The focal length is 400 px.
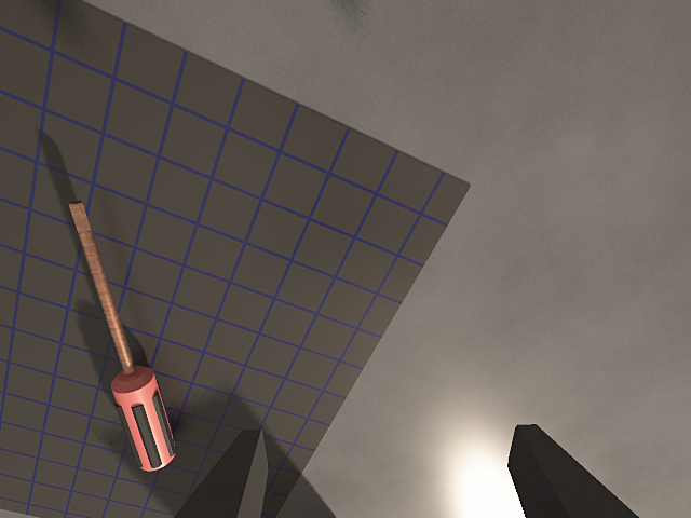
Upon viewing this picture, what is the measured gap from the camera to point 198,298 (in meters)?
0.155

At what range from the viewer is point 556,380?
0.585ft

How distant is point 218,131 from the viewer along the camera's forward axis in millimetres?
129

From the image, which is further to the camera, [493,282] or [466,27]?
[493,282]

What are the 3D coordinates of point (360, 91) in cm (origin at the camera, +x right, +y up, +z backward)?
(0.5, 5.3, -12.6)

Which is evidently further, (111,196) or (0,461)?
(0,461)

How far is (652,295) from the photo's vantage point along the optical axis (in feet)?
0.529

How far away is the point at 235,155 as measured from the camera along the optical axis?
133 millimetres

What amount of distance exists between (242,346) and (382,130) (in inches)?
3.98

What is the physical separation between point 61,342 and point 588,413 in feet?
0.762

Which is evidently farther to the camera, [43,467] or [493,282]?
[43,467]

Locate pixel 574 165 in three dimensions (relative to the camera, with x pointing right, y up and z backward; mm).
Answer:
(79, 32, -138)

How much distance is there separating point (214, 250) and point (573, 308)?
5.63 inches

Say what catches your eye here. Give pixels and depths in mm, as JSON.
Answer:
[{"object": "screwdriver", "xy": [133, 381], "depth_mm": 155}]

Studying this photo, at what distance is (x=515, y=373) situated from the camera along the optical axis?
0.578 feet

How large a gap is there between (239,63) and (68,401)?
0.159 m

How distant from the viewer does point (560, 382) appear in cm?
17.9

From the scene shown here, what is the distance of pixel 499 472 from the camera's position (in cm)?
20.3
